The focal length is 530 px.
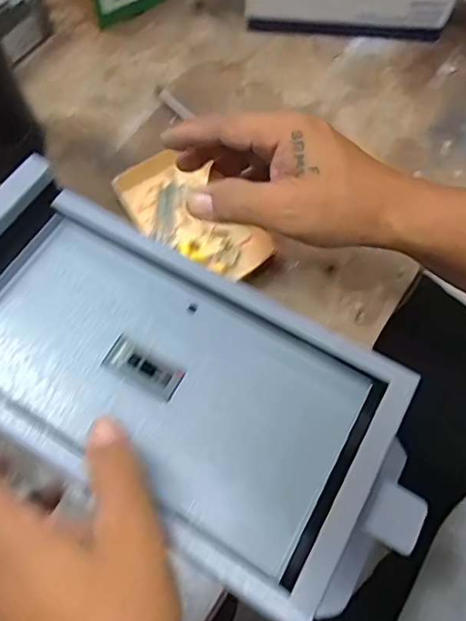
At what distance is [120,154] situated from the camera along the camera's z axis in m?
0.53

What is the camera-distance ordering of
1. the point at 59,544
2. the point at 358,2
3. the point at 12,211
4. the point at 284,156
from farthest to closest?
the point at 358,2 → the point at 12,211 → the point at 284,156 → the point at 59,544

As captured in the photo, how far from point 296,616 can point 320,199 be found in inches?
8.60

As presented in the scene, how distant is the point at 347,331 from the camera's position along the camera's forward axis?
45.6 cm

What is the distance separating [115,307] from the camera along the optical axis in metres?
0.37

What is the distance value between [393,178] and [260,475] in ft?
0.64

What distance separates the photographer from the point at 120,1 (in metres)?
0.57

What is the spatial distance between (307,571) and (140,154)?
0.40m

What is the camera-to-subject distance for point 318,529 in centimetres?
30.6

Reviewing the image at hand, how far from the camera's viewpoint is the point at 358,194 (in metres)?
0.31

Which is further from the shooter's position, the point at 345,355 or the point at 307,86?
the point at 307,86

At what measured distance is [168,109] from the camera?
53.5 centimetres

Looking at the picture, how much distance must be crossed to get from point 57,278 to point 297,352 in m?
0.18

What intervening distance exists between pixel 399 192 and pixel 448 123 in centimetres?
27.7

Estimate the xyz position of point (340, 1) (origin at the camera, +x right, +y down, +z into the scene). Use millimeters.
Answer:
(115, -331, 539)

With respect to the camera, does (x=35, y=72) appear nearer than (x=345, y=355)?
No

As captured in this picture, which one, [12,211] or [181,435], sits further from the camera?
[12,211]

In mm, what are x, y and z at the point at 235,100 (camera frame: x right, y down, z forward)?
(3, -221, 538)

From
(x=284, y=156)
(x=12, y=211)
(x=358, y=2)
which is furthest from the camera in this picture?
(x=358, y=2)

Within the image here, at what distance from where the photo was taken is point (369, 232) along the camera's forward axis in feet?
1.04

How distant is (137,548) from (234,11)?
1.872 ft

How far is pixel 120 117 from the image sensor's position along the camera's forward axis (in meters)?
0.55

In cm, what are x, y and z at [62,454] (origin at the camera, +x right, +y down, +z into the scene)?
(-9.8, 8.1, 31.6)
